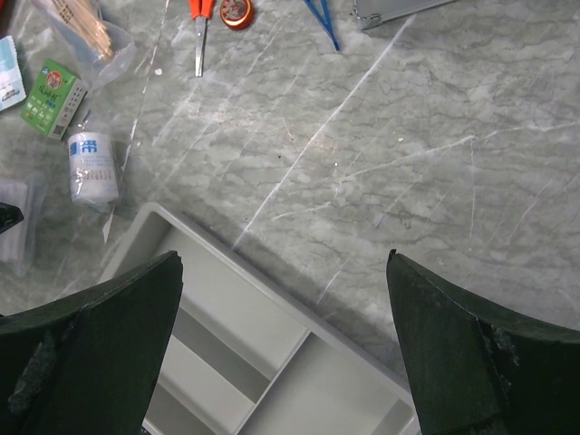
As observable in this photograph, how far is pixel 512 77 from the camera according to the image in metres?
0.231

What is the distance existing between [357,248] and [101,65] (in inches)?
9.71

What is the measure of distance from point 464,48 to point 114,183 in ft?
0.911

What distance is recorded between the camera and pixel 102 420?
0.293 feet

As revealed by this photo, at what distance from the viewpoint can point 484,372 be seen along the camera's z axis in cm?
7.2

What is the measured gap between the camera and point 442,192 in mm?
243

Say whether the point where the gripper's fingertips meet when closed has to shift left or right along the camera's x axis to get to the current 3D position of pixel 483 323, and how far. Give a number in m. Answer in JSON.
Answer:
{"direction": "right", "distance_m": 0.045}

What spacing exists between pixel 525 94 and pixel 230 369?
0.275 m

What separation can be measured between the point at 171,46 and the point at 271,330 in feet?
0.789

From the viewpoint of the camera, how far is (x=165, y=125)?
0.291 meters

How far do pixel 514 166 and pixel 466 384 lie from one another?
7.81 inches

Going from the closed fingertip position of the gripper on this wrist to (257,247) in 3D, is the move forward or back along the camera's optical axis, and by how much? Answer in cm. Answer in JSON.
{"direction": "forward", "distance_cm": 12.5}

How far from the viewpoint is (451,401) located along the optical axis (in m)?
0.087

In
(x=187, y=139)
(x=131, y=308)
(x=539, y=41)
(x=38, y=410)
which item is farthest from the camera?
(x=187, y=139)

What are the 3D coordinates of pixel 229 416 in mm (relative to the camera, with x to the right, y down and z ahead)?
(-53, 160, 282)

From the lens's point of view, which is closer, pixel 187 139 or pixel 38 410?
pixel 38 410

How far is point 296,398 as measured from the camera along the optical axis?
0.268 m

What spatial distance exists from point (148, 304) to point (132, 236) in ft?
0.531

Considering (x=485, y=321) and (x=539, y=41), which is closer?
(x=485, y=321)

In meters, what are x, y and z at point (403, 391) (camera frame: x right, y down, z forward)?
(0.066, 0.109, 0.218)

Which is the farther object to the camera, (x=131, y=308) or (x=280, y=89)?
(x=280, y=89)

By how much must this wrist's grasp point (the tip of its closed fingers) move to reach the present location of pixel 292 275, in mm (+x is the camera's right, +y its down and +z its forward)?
(2, 26, 119)

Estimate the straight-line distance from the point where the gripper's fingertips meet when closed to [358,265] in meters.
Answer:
0.120

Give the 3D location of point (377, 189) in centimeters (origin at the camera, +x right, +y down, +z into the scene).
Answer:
(5.7, -1.8, 25.3)

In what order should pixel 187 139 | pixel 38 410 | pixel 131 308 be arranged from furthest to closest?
1. pixel 187 139
2. pixel 131 308
3. pixel 38 410

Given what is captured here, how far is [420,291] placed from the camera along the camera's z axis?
0.108m

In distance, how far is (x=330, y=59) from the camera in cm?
25.9
